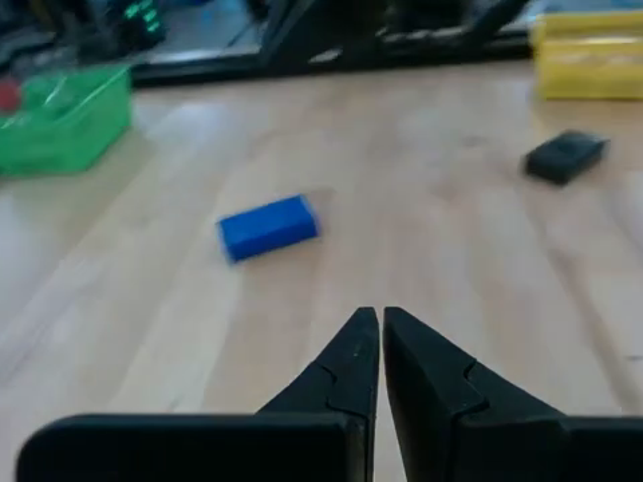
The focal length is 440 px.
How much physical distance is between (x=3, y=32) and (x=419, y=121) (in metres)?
4.226

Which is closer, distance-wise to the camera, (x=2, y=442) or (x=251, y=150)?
(x=2, y=442)

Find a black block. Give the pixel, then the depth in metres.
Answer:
(563, 155), 0.310 metres

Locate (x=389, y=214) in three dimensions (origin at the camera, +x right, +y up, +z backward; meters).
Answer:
(0.048, 0.018, -0.307)

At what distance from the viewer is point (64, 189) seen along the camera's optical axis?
1.315 feet

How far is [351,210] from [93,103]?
0.958 ft

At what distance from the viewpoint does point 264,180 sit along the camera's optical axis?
368 millimetres

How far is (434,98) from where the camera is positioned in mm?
464

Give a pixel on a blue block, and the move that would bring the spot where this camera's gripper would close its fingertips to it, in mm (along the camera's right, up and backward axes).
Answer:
(268, 229), offset (-48, 28, -175)

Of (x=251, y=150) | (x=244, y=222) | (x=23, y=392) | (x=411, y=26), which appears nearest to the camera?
(x=23, y=392)

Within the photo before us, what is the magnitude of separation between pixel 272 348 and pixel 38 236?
234mm

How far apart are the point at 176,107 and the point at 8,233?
253 mm

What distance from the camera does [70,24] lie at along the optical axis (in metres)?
3.548

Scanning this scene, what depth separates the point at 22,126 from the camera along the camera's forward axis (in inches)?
15.37

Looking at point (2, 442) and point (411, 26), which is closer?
point (2, 442)

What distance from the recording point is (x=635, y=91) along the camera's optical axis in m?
0.394

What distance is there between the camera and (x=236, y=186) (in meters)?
0.365

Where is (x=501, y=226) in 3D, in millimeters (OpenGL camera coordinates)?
(118, 9, -280)

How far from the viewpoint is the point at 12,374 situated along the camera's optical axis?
235mm
